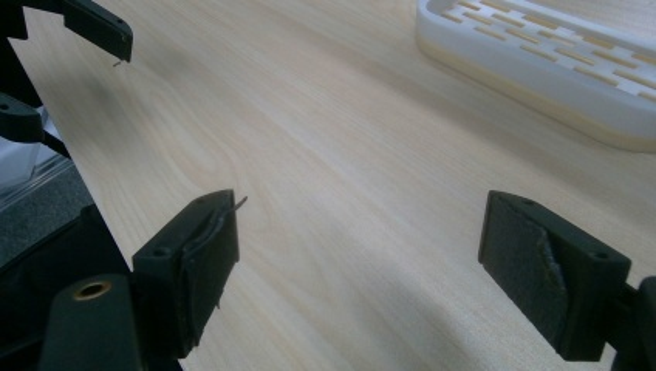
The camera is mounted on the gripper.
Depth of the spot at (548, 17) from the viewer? 0.204 m
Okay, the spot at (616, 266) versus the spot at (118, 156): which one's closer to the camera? the spot at (616, 266)
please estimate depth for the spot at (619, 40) 0.185 m
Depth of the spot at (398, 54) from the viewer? 0.226 m
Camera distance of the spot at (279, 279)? 0.151 m
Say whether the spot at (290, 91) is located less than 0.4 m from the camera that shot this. yes
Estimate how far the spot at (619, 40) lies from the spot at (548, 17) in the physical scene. 0.040 m
